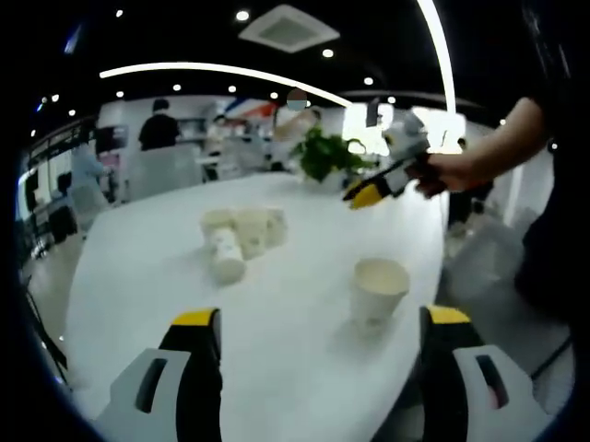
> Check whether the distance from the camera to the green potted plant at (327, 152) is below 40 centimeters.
no
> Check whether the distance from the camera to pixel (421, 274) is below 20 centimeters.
no
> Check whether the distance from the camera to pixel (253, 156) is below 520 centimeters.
yes
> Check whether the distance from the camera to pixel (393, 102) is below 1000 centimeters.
yes
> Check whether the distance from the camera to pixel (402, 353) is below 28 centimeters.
yes
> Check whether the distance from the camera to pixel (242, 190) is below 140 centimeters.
yes
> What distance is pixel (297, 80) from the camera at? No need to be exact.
about 398 centimeters
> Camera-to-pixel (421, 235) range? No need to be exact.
about 54 centimeters
